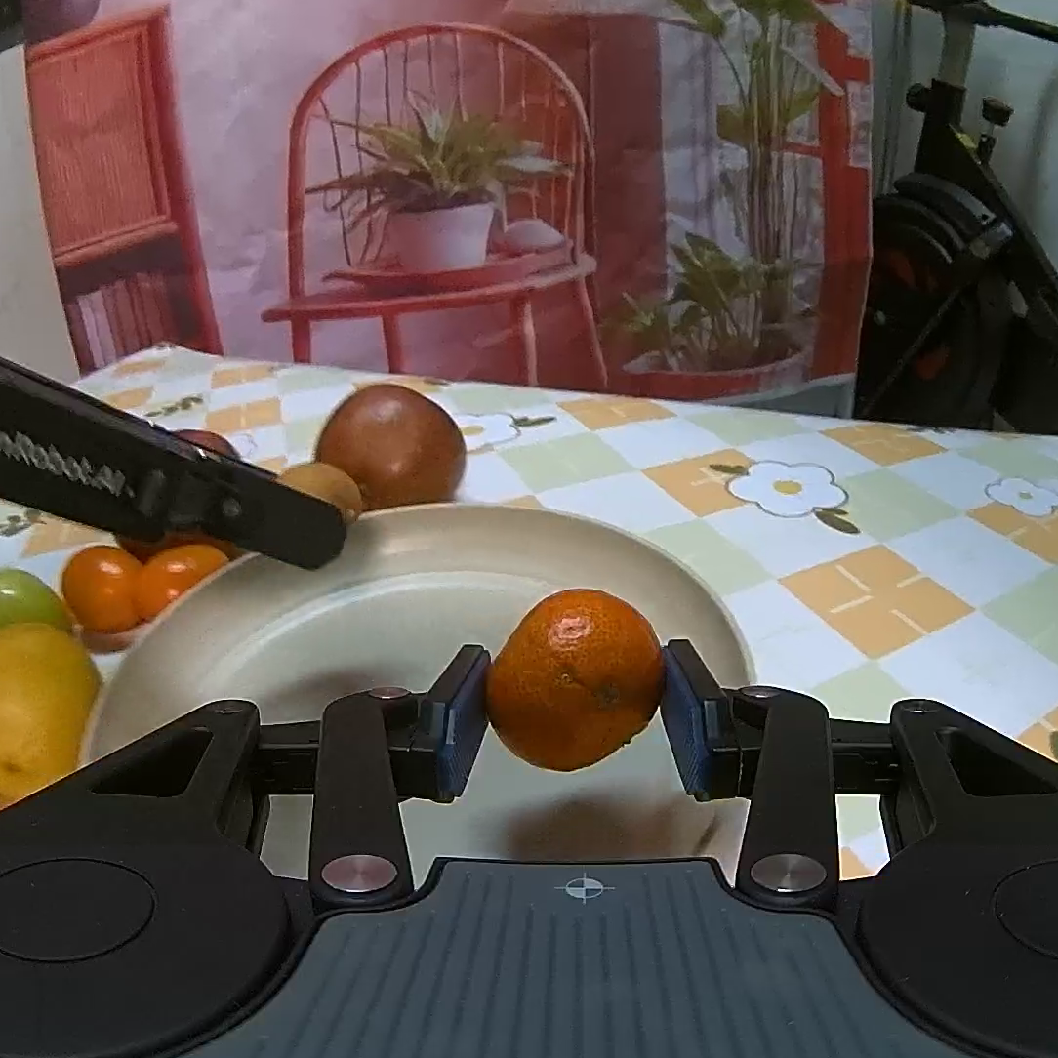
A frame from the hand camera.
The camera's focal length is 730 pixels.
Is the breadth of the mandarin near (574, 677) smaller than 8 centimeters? Yep
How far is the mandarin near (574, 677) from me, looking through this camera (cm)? 12.7
